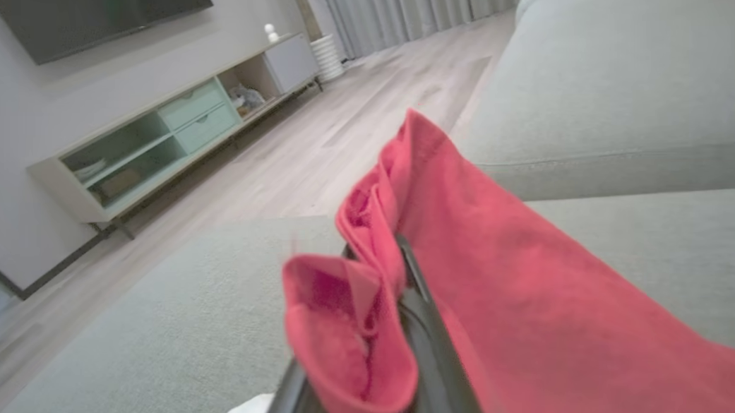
Which of these two is further from the camera: the spot at pixel column 390, row 75, the spot at pixel column 706, row 79?
the spot at pixel column 390, row 75

Which of these two is further from the camera: the spot at pixel column 547, row 44, the spot at pixel column 311, row 104?
the spot at pixel column 311, row 104

Which of these two is further from the camera: the spot at pixel column 161, row 232, the spot at pixel column 54, row 388?
the spot at pixel column 161, row 232

If I drew a straight line from the spot at pixel column 706, row 79 to the spot at pixel column 390, row 75, how long would it be?
2.37 m

